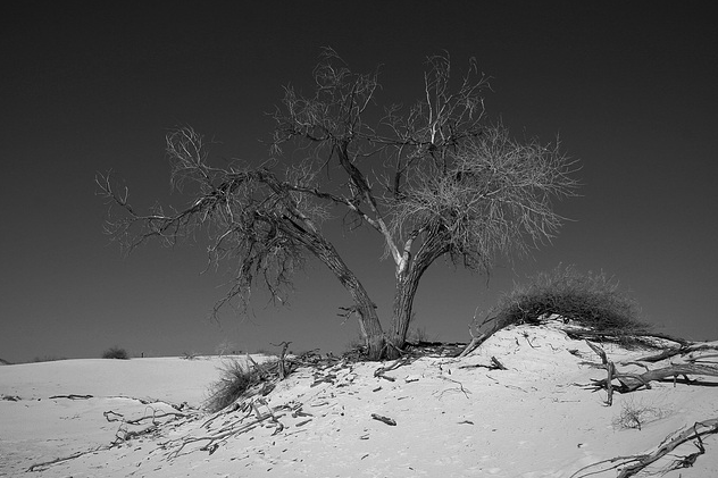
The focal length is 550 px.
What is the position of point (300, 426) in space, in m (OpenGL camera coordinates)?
(-0.79, -2.53, -7.39)

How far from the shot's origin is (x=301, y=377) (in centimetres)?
964

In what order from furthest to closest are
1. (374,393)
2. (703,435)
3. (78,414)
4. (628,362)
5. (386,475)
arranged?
(78,414) > (374,393) > (628,362) > (386,475) > (703,435)

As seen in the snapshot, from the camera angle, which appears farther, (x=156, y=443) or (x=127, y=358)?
(x=127, y=358)

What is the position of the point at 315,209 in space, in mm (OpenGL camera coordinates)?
(-912, 616, -11395)

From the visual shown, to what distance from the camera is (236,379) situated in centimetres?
1050

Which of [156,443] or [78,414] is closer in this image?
[156,443]

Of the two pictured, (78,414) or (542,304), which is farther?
(78,414)

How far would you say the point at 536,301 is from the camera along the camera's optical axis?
10.2 m

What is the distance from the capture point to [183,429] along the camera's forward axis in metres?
9.40

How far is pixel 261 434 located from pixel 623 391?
180 inches

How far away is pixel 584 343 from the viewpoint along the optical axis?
852 cm

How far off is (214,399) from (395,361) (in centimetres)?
386

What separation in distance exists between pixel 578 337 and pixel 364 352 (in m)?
3.88

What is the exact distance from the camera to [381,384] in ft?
27.3

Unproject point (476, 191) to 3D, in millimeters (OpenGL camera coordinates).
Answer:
(2197, 893, -10229)

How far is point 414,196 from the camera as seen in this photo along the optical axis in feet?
34.7

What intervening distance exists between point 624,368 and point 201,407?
30.9 ft

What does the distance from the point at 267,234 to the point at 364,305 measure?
2455 mm

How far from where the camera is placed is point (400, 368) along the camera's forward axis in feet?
29.4

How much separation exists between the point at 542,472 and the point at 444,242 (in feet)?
20.4

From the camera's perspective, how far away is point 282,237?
10.9 meters

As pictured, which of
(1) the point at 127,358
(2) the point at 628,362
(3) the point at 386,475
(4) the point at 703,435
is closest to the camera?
(4) the point at 703,435
